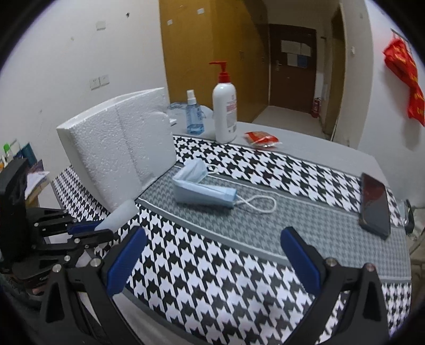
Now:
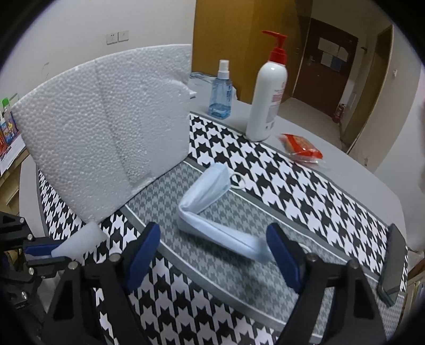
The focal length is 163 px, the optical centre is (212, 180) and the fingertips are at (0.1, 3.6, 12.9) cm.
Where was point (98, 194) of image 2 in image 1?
[121, 186]
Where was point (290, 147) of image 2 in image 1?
[251, 140]
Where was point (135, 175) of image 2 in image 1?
[143, 174]
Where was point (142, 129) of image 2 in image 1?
[144, 143]
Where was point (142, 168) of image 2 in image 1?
[147, 169]
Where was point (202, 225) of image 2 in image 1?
[188, 185]
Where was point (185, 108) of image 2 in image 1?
[168, 128]
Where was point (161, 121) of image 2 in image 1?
[154, 137]
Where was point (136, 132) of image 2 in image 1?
[141, 145]
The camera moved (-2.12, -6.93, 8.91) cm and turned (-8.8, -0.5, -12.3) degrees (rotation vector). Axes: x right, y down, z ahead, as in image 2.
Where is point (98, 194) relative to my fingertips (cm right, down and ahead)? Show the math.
Same point in image 1: (121, 186)
Lens distortion: too large to triangulate
Estimated depth ~ 13.4 cm
Right of the camera ~ -11.4 cm
Down from the camera ~ 1.4 cm
Offset = (right, down, depth) - fingertips = (-11.4, 1.4, 13.4) - (0.1, 3.6, 12.9) = (-11.5, -2.2, 0.5) cm
Between the fingers? no
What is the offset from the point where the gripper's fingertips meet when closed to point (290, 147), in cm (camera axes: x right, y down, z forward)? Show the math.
Same point in image 1: (251, 140)
Lens distortion: too large to triangulate
Estimated depth ~ 26.4 cm
Right of the camera ~ 14.0 cm
Down from the camera ~ -6.0 cm
Offset = (right, down, depth) - fingertips = (14.0, -6.0, 26.4) - (0.1, 3.6, 12.9) = (13.9, -9.6, 13.5) cm
Between the fingers? no
